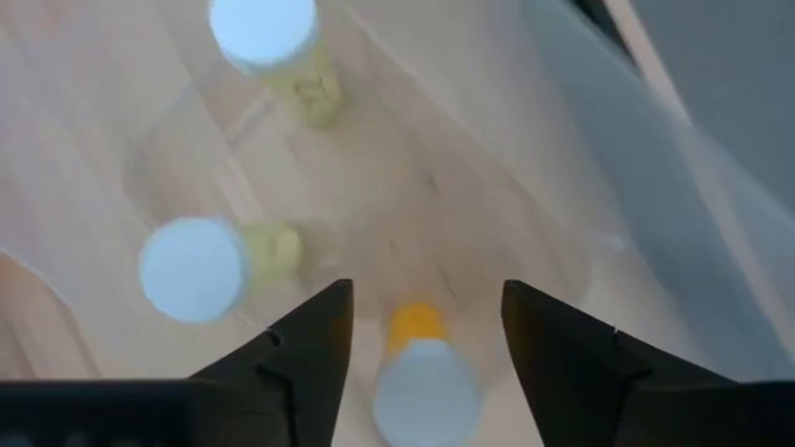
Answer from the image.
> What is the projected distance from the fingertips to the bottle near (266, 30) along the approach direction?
1.8cm
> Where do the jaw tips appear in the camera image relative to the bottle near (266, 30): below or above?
below
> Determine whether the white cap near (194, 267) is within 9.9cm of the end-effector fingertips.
yes
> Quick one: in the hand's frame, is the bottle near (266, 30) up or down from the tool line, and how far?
up 6.7cm
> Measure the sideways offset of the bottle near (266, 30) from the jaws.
left 4.4cm
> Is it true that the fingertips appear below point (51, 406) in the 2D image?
no
